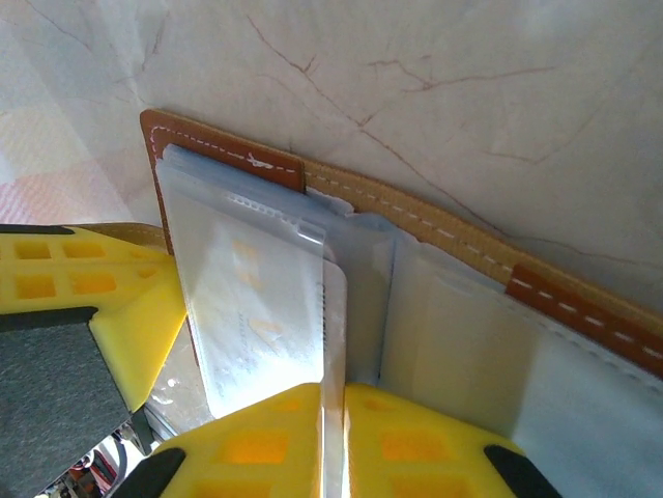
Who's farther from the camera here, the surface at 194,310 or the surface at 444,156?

surface at 194,310

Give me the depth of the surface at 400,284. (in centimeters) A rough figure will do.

7

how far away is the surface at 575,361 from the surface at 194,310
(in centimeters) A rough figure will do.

9

